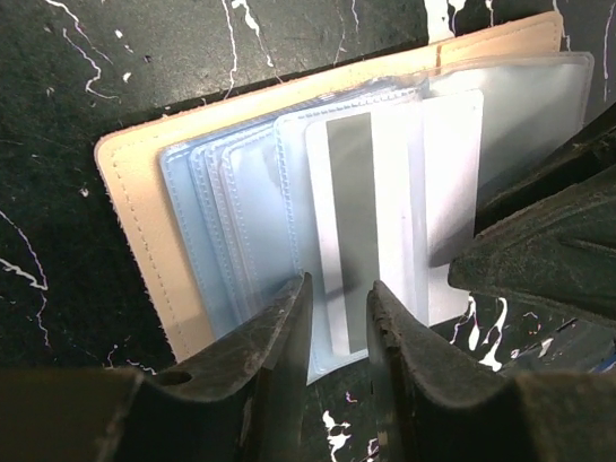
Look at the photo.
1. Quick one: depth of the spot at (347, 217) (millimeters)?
Maybe 147 mm.
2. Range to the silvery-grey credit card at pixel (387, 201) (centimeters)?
14.9 cm, roughly.
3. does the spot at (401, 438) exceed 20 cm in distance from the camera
No.
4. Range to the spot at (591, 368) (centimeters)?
Approximately 31.6 cm.
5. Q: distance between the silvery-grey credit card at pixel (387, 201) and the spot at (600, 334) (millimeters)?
About 236 mm apart.
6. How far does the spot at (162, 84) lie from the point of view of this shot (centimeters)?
About 11.9 cm from the camera.
